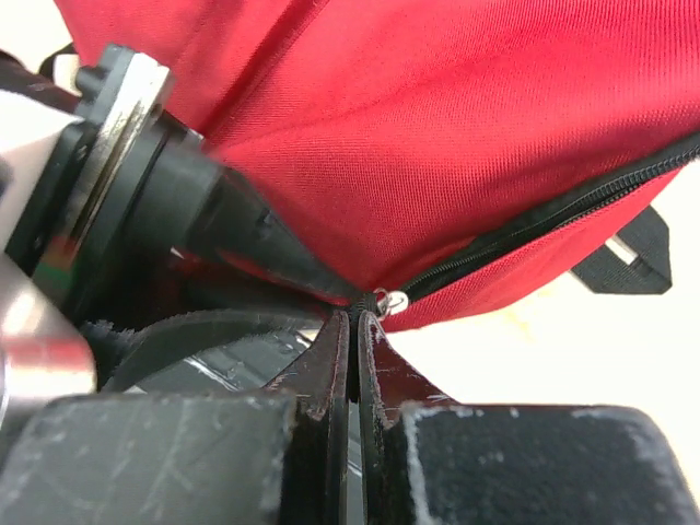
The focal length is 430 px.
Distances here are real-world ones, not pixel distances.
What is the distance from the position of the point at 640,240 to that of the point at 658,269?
0.02 m

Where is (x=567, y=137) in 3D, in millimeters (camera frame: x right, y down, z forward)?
(70, -44, 143)

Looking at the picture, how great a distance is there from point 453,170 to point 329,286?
0.06 m

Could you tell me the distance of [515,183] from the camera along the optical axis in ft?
0.51

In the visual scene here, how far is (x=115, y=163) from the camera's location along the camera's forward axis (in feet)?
0.30

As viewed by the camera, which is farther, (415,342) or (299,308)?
(415,342)

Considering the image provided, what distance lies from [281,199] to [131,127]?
0.08m

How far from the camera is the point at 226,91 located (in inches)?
7.67

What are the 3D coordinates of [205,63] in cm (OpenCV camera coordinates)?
(-7.1, -9.4, 19.6)

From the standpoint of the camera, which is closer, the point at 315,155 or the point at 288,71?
the point at 315,155

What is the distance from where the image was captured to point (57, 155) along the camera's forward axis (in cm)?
8.3

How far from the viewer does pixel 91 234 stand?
9.3cm

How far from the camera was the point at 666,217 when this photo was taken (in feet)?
0.82

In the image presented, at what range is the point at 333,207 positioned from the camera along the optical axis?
0.17 metres

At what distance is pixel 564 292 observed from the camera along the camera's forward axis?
267 millimetres

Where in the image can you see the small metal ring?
(391, 300)

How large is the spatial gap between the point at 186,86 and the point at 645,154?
0.19m

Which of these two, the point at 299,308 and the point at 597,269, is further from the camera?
the point at 597,269
